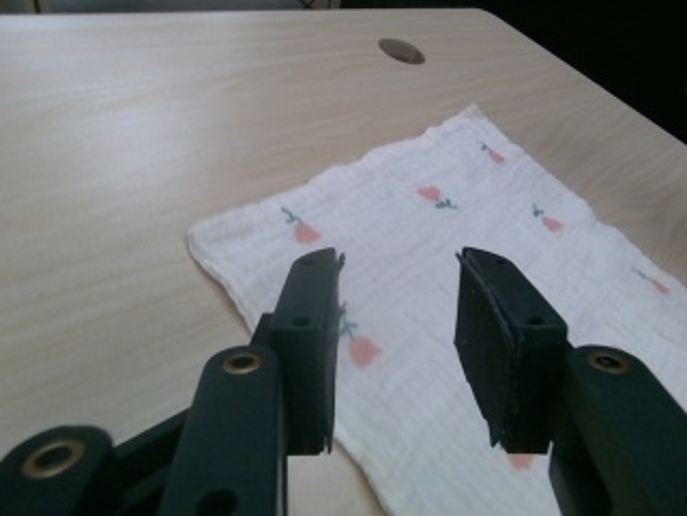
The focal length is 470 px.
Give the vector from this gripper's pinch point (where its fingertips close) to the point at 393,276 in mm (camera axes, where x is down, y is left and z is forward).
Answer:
(3, -16, 146)

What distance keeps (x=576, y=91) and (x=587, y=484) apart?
56.0 centimetres

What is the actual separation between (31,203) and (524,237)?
0.288m

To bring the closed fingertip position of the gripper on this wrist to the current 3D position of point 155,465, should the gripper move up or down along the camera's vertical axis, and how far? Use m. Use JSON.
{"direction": "down", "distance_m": 0.022}

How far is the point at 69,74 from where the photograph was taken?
0.971 feet

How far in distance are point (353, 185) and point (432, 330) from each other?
11.0 centimetres

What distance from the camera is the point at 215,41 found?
37.2 centimetres

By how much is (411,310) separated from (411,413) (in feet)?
0.188

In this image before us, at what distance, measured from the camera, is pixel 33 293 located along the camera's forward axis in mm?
196

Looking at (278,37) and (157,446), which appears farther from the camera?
(278,37)

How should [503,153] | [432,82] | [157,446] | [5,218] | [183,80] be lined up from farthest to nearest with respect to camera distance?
[432,82] → [503,153] → [183,80] → [5,218] → [157,446]

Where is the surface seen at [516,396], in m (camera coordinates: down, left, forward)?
(0.023, -0.028, 0.075)

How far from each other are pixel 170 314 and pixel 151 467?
149 millimetres

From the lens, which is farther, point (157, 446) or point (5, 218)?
point (5, 218)

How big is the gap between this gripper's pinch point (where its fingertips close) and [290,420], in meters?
0.046

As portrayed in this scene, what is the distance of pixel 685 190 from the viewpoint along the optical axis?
43.7 cm

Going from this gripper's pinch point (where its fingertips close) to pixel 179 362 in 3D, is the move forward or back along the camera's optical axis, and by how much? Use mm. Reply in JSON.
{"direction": "forward", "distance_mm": 81}

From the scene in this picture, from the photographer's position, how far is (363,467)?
0.186 m

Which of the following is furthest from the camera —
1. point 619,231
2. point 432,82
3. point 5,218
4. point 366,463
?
point 432,82

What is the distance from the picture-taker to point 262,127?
12.36 inches

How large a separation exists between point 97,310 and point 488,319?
174 millimetres

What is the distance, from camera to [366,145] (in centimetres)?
33.5

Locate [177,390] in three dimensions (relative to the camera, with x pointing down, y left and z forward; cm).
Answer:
(5.2, 6.6, 18.6)

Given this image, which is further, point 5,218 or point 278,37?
point 278,37

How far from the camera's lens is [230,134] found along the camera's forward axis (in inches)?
11.82

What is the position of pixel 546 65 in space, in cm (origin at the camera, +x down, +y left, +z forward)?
(-23.1, -24.4, 55.1)

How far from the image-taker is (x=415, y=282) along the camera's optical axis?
26.0 cm
